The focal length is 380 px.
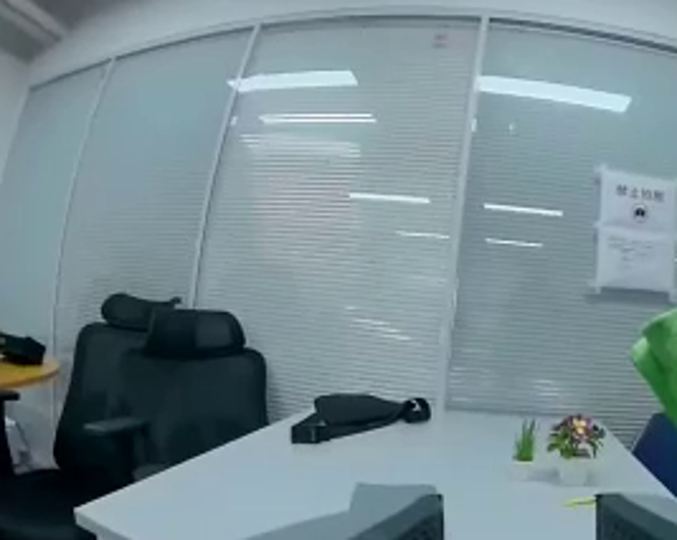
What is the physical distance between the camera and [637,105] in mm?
1132

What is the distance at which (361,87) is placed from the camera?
1582 millimetres

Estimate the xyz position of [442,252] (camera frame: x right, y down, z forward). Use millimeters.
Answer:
(360, -68, 1347)

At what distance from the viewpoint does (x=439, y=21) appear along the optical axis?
1.505 metres

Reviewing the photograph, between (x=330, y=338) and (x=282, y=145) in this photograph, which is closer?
(x=330, y=338)

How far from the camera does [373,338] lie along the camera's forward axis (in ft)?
4.615

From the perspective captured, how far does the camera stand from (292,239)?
5.215ft

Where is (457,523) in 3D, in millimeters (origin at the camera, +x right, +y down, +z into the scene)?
(156, 400, 510)

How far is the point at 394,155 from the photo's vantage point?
1.474 meters

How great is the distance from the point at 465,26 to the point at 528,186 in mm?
783

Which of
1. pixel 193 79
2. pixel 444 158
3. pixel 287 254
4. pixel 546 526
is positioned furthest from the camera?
pixel 193 79

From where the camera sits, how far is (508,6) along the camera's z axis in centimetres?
139.5

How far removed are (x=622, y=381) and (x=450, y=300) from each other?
2.296 ft

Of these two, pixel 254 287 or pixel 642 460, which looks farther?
pixel 254 287

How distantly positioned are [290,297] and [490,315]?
766 mm

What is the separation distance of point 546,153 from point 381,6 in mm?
998

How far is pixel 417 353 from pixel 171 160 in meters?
1.458

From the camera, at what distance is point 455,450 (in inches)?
33.85

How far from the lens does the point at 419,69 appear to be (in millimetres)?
1498

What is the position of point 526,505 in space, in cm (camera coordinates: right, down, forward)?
(29.3, 41.7, 53.4)

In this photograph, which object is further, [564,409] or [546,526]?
[564,409]

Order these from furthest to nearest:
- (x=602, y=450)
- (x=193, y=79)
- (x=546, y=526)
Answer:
(x=193, y=79) → (x=602, y=450) → (x=546, y=526)

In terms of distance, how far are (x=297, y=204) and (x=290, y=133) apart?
318 mm
